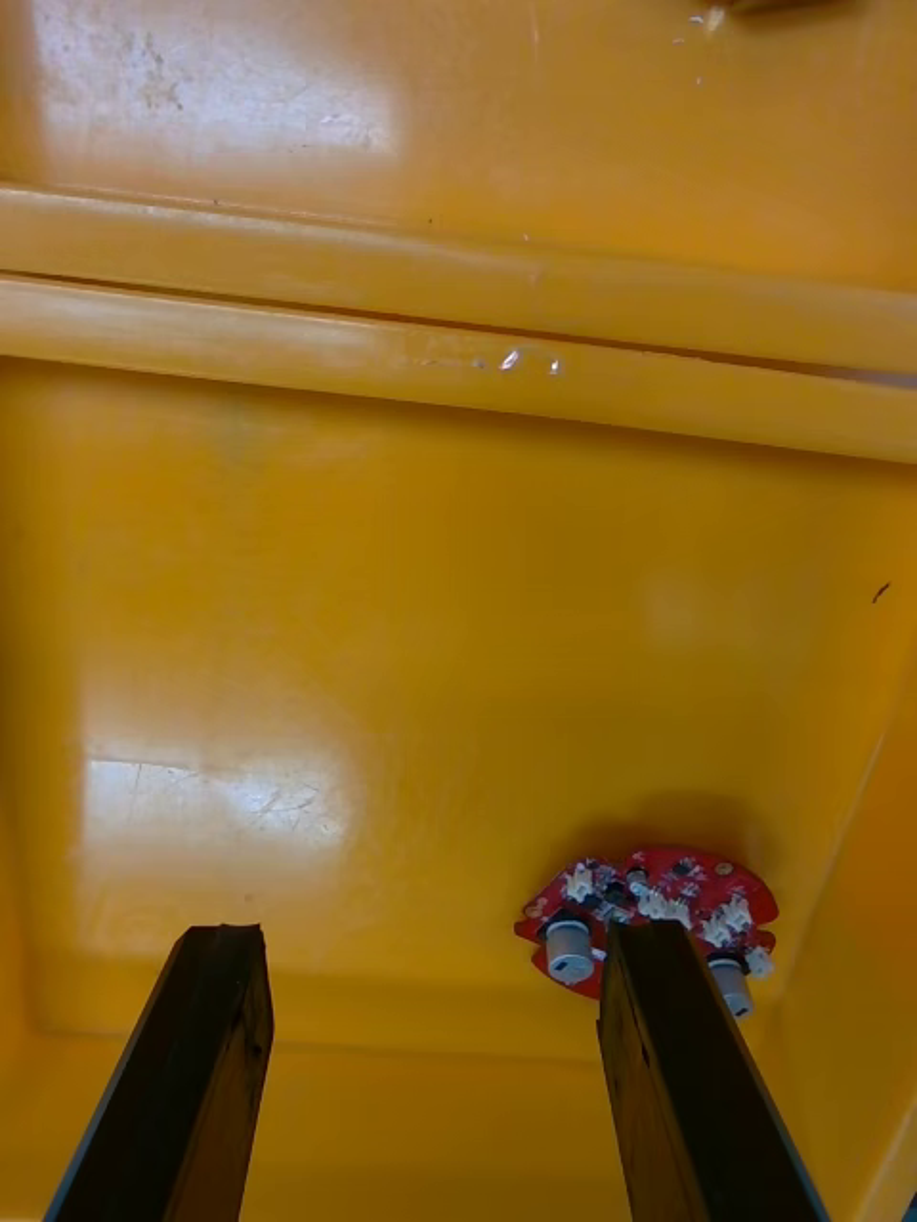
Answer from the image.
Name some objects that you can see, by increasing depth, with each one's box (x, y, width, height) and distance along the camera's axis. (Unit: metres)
1. yellow plastic bin: [0, 0, 917, 1222], 0.219 m
2. red circuit board: [514, 846, 264, 153], 0.263 m

